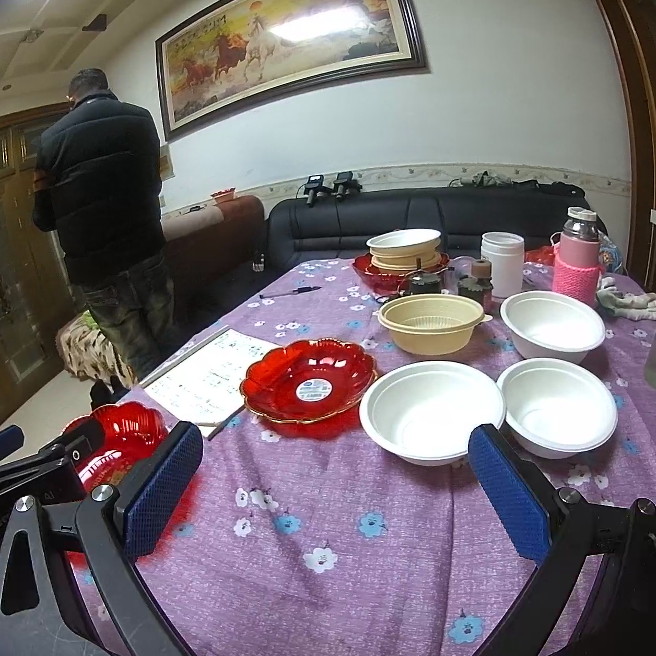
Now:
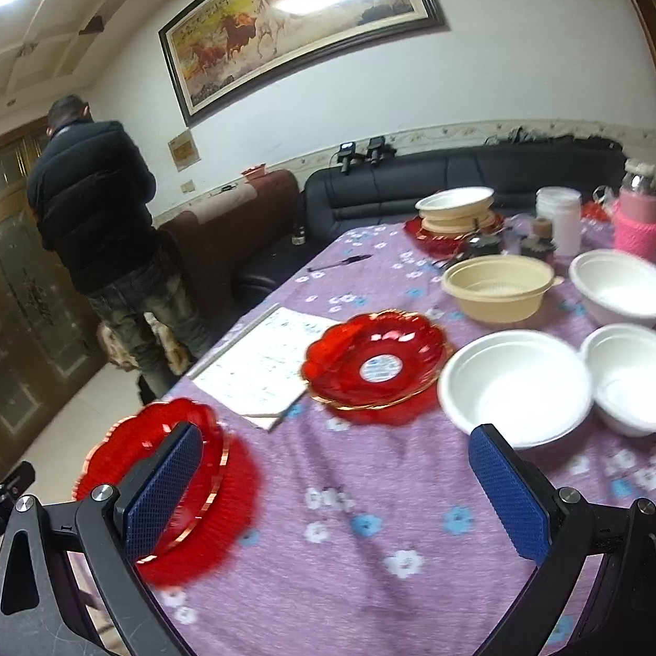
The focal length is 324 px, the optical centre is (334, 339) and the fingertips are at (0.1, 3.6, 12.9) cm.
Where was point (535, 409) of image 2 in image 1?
[447, 431]
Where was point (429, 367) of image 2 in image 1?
[356, 391]
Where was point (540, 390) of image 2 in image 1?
[457, 415]
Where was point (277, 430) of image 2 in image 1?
[215, 437]
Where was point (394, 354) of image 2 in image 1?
[327, 378]
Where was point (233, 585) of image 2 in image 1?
[167, 571]
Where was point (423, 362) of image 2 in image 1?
[353, 386]
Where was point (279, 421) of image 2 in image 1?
[218, 430]
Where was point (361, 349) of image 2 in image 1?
[298, 371]
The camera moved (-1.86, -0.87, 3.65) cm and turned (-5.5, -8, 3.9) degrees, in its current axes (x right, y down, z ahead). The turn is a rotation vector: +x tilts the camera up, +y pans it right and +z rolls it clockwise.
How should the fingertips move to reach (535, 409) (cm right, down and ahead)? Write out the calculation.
Match in image 1: (447, 431)
Lens distortion: too large to triangulate
Depth ≈ 23.6 cm
Right of the camera ≈ 17.3 cm
Down from the camera ≈ 6.1 cm
Offset = (right, down, depth) - fingertips = (17.3, 6.1, 23.6) - (0.1, 3.6, 12.9) = (17.2, 2.5, 10.7) cm
Between the fingers? no
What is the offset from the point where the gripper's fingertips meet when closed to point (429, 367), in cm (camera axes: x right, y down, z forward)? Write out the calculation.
Match in image 1: (356, 391)
Lens distortion: too large to triangulate
Depth ≈ 30.9 cm
Right of the camera ≈ 9.3 cm
Down from the camera ≈ 2.8 cm
Offset = (right, down, depth) - fingertips = (9.3, 2.8, 30.9) - (0.1, 3.6, 12.9) = (9.2, -0.8, 18.0) cm
Between the fingers? no
